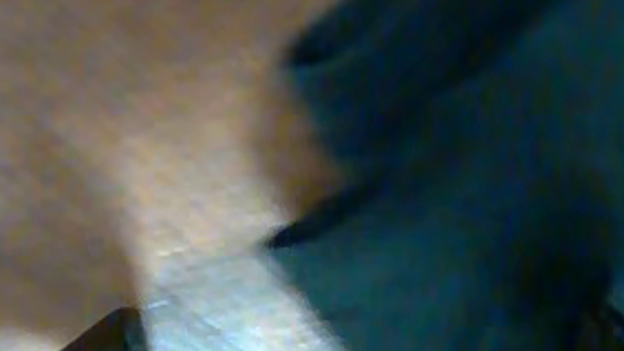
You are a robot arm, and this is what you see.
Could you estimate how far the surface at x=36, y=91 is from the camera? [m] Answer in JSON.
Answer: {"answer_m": 0.092}
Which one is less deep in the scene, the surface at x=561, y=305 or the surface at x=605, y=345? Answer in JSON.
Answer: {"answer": "surface at x=605, y=345"}
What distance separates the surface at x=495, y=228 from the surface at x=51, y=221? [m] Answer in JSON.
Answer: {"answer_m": 0.060}
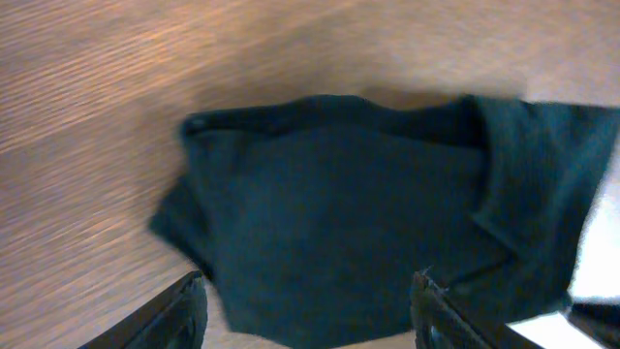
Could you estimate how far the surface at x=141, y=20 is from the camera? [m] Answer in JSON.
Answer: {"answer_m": 0.166}
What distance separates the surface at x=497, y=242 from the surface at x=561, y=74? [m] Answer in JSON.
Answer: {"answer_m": 0.132}
